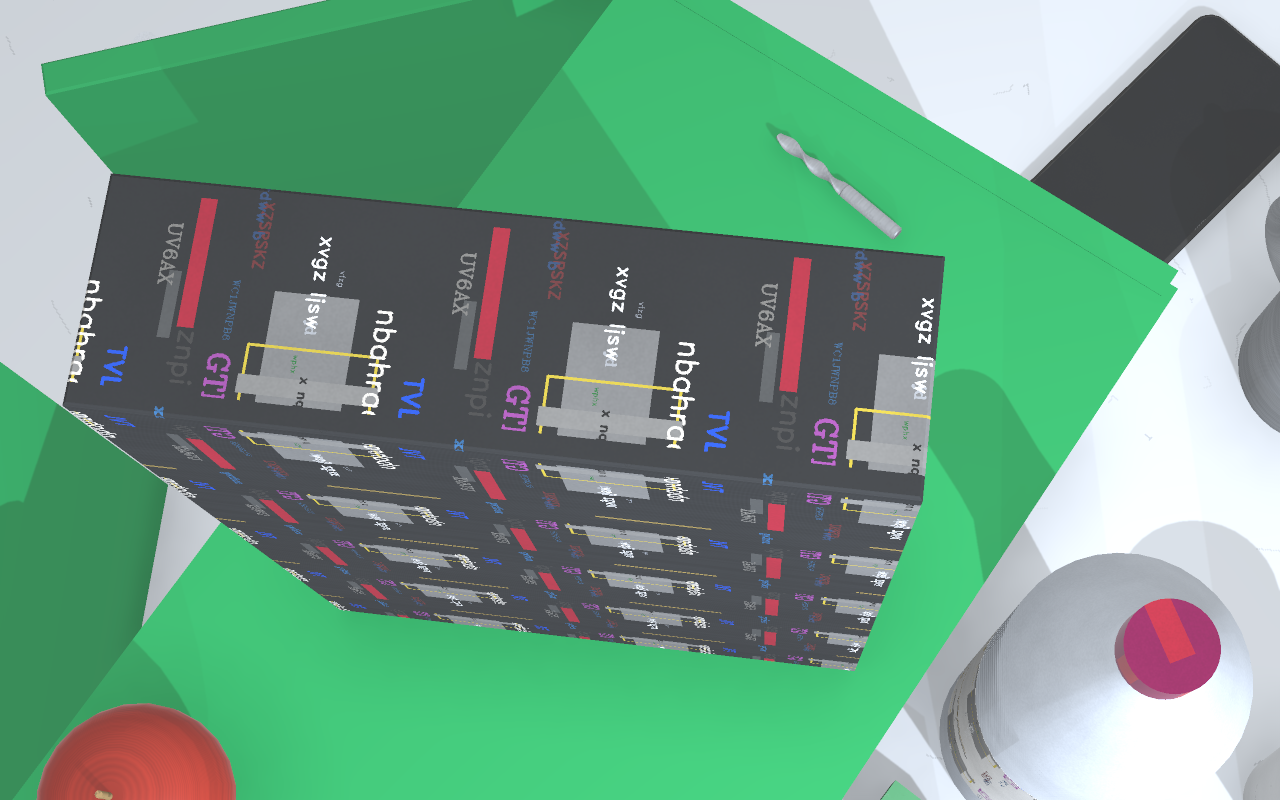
depth of the bottle located at 1101,689 (centimeters):
63.2
measured distance the bottle located at 1101,689 to pixel 91,659 (centimeters):
46.8
the phone located at 1175,140 z-depth (centimeters):
96.5
the box located at 523,410 depth value (centimeters):
41.2
